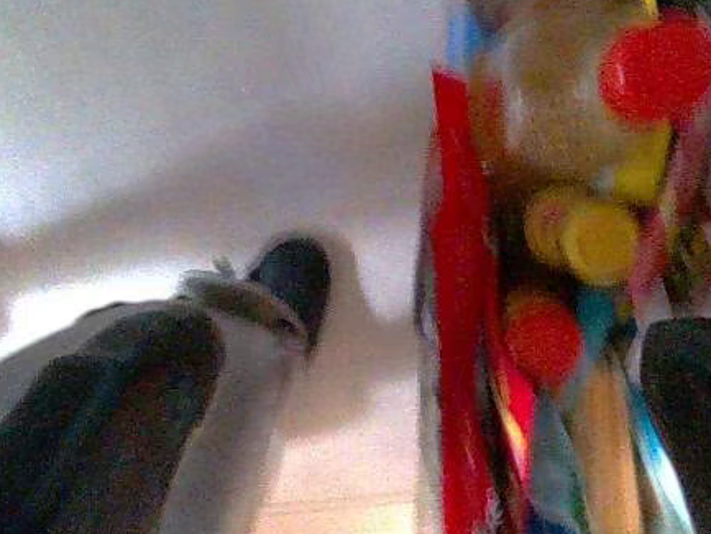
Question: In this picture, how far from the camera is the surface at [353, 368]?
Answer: about 64.3 cm

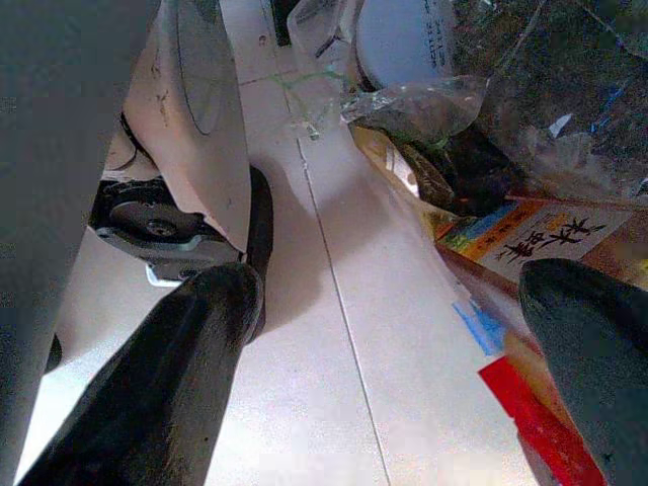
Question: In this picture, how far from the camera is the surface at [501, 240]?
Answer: about 22.0 cm

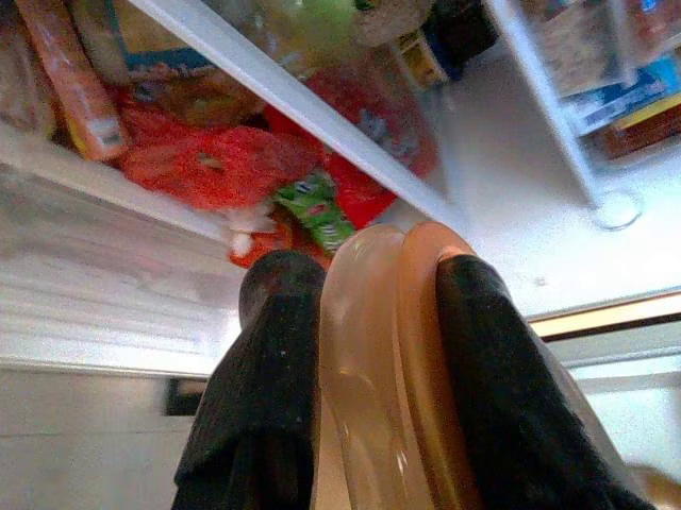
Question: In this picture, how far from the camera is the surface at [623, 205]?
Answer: about 45.9 cm

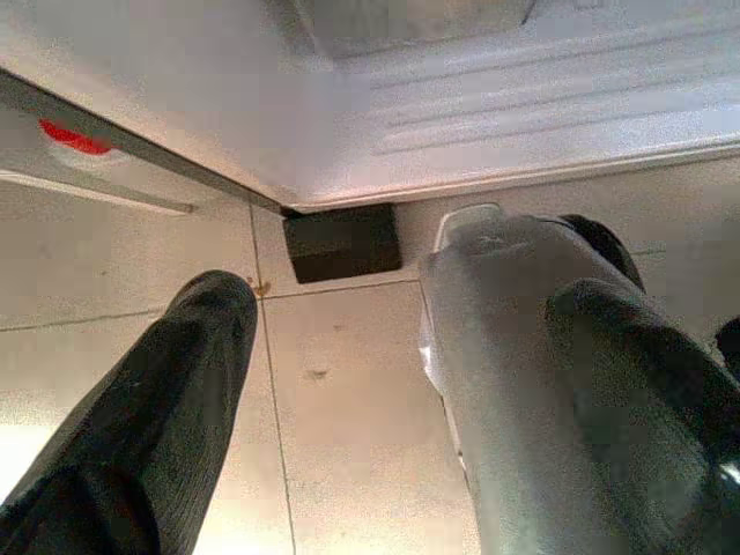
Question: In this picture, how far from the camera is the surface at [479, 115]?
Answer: about 43.4 cm

